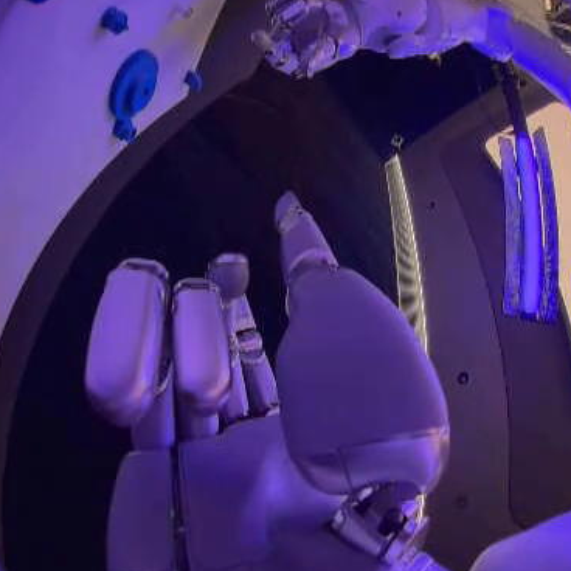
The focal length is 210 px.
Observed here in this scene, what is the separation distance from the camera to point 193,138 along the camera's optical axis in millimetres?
710

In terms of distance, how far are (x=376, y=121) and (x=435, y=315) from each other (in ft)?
6.80

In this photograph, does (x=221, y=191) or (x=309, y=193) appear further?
(x=309, y=193)

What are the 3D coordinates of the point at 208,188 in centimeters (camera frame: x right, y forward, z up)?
(-27.7, 70.0, 28.3)

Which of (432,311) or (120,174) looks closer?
(120,174)

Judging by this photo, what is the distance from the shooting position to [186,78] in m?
0.23

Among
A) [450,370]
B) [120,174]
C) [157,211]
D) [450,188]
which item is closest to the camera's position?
[120,174]

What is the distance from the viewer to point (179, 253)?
0.57 meters

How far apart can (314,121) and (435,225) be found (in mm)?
1296

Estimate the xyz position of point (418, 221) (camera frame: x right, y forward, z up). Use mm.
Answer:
(1306, 1791, 516)

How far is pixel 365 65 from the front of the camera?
71.82 inches

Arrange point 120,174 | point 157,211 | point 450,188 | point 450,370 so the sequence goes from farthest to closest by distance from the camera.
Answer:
point 450,188 → point 450,370 → point 157,211 → point 120,174

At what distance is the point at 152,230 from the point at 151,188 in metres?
0.12

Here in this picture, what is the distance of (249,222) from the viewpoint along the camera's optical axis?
779mm

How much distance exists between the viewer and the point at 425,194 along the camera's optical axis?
1.82 metres

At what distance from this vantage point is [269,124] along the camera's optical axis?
1065mm

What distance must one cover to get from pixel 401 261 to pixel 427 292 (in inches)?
13.13

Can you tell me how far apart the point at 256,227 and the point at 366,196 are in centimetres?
127.1

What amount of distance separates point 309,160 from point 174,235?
945 millimetres

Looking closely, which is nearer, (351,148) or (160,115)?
(160,115)

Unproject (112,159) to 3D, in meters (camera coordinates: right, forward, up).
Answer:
(-0.204, 0.181, 0.122)

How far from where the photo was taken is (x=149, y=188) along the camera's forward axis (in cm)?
55.3

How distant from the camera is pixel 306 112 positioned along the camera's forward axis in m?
1.42
